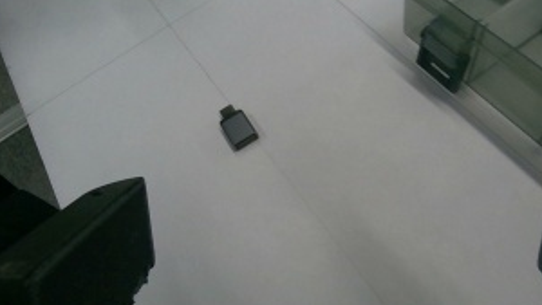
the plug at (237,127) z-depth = 20.6 centimeters
